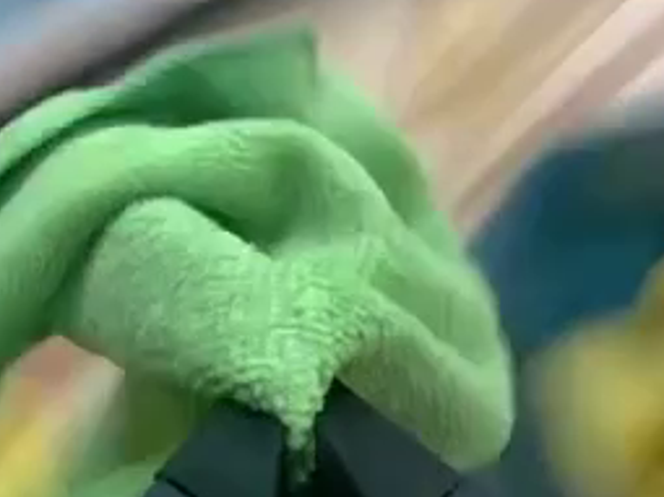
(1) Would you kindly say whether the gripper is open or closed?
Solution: It looks closed
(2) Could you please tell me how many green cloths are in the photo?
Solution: One green cloth
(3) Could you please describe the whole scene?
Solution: A soft, textured green cloth fills much of the view, bunched up in folds above the dark tips of a gripper that seem to be pinching it. The background is blurry, with a light brown, streaked surface, a dark blue shape on the right and patches of yellow near the lower corners.
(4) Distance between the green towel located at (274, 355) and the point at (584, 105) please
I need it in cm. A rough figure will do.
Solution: Around 41 cm
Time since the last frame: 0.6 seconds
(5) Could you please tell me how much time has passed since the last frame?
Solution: 0.6 seconds
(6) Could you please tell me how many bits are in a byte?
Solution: Eight bits
